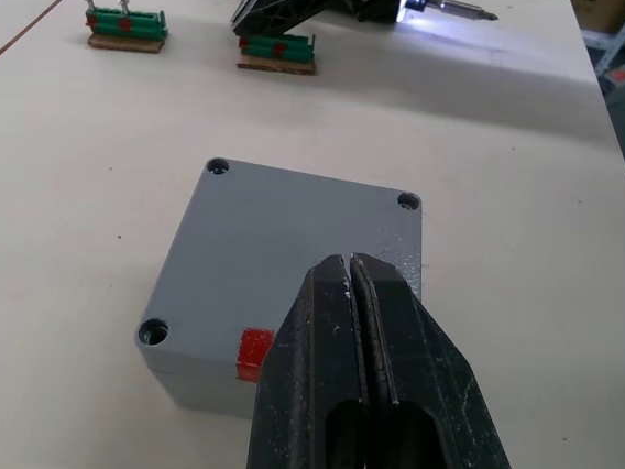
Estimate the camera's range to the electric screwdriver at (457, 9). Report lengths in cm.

32.3

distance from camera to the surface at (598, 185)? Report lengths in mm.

252

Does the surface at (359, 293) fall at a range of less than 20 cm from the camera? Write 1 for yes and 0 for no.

1

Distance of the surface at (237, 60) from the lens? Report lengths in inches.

11.1

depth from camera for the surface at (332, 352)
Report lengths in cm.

6.4

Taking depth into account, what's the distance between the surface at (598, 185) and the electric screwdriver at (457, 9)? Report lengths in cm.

16.7

